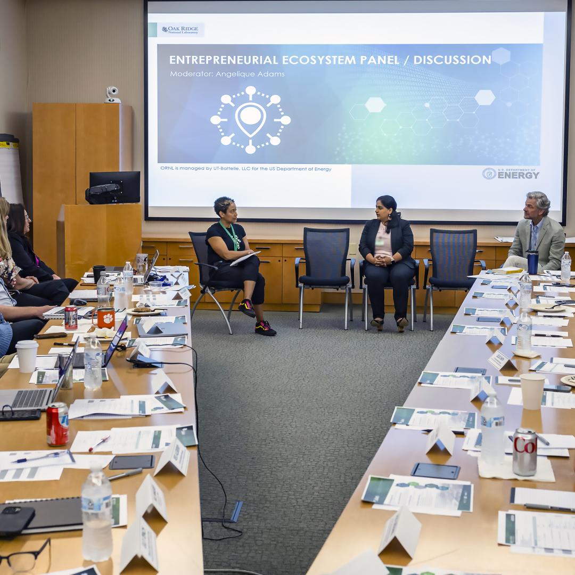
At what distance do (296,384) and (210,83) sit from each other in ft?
14.5

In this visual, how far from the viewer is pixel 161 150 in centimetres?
854

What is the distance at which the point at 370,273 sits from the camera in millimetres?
7246

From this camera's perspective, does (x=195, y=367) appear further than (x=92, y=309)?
Yes

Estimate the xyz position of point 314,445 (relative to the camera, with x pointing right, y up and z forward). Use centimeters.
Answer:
(14, -84, 401)

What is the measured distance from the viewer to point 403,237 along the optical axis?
736 centimetres

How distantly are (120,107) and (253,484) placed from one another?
5.75 meters

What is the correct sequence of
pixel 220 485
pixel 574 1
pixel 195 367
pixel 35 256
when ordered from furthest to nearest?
pixel 574 1 > pixel 35 256 > pixel 195 367 > pixel 220 485

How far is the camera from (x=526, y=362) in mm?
3168

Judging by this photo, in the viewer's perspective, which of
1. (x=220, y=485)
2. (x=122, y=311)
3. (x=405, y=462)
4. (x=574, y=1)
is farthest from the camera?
(x=574, y=1)

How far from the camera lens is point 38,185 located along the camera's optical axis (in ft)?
27.1

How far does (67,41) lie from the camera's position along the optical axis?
8.55m

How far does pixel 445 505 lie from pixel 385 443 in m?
0.42

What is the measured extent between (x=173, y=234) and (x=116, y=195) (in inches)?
72.1

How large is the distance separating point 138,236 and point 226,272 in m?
0.87

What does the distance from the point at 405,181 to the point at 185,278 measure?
135 inches

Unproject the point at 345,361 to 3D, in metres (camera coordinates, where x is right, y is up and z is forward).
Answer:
(0.46, -0.58, 5.96)

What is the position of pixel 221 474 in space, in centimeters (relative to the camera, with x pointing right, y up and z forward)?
(-31, -89, 359)

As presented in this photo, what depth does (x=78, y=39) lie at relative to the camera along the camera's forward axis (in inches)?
336

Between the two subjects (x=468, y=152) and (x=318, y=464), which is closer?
(x=318, y=464)

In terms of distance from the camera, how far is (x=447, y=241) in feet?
24.8

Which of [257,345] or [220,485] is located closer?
[220,485]

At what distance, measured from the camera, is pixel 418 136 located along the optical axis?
8266 millimetres
